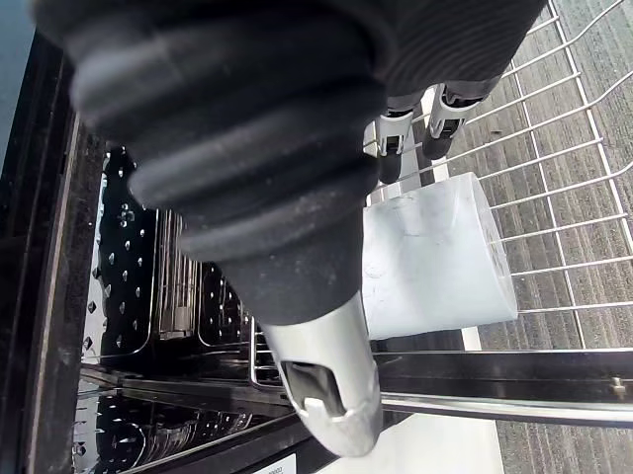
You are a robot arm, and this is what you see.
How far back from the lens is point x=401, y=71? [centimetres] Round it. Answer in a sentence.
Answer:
The z-distance from the camera to point x=401, y=71 is 8 centimetres.
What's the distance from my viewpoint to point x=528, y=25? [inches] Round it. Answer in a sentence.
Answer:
Relative to the camera, point x=528, y=25 sits at a depth of 3 inches.
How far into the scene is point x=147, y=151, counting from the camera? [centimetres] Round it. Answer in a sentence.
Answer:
Point x=147, y=151 lies at roughly 5 centimetres from the camera.
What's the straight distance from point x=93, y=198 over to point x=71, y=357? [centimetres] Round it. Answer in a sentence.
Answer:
Going straight from point x=93, y=198 to point x=71, y=357 covers 8 centimetres.
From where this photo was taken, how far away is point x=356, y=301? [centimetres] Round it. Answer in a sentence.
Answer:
From the lens, point x=356, y=301 is about 7 centimetres away.
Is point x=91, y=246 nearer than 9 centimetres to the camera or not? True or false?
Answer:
false
